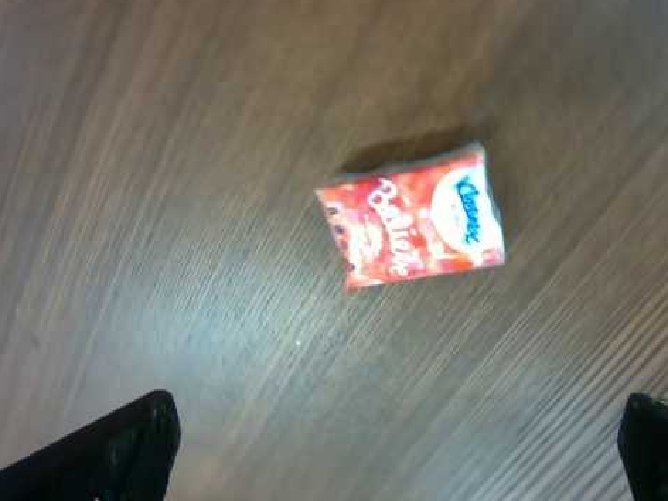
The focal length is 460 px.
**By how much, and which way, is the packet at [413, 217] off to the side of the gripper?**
right: 0.2 in

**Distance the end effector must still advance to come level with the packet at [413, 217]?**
around 4.1 in

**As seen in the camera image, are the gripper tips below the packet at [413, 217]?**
yes

